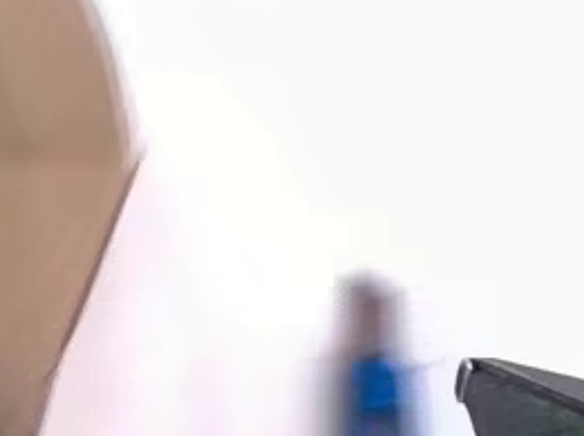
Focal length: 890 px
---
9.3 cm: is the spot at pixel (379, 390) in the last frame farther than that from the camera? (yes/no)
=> yes
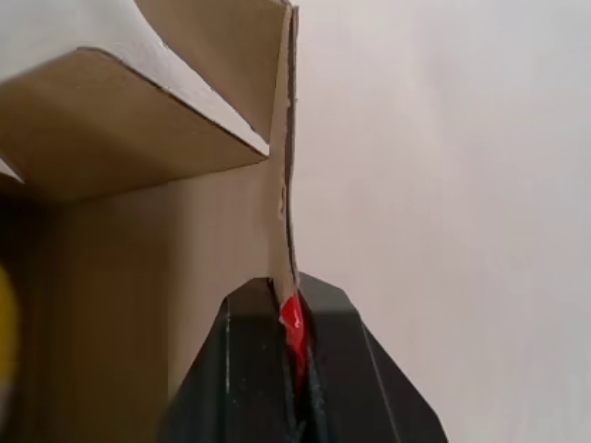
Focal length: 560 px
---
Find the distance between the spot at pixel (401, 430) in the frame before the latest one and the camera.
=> 18.7 cm
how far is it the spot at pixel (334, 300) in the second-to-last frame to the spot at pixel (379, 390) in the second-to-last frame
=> 2.2 cm
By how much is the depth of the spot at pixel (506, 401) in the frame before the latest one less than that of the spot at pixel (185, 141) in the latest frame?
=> 3.2 cm
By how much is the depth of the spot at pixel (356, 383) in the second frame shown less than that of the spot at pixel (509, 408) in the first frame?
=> 3.3 cm
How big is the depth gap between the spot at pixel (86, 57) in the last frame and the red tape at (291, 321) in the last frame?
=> 3.7 cm
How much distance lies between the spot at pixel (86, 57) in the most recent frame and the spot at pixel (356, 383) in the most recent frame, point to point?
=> 8.3 cm
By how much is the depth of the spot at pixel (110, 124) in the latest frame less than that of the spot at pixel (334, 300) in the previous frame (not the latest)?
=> 7.2 cm
